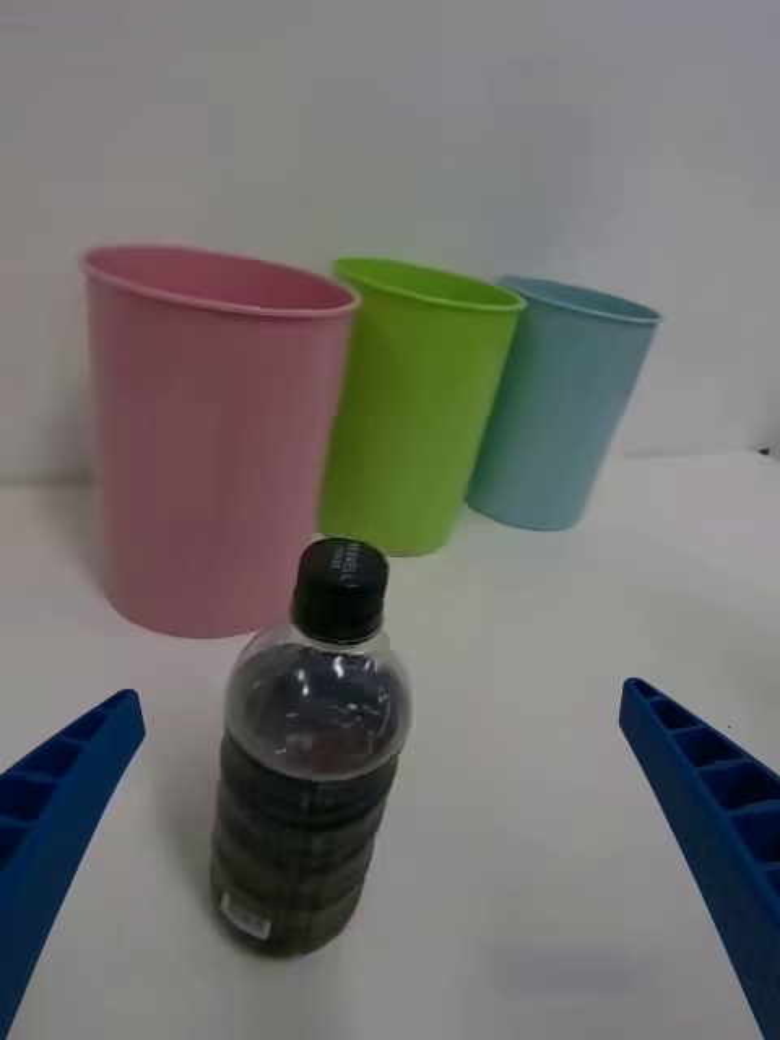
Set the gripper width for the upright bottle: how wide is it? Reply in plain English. The upright bottle is roughly 6.4 centimetres across.
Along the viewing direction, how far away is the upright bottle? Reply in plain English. As far as I can tell, the upright bottle is 20.9 centimetres from the camera.
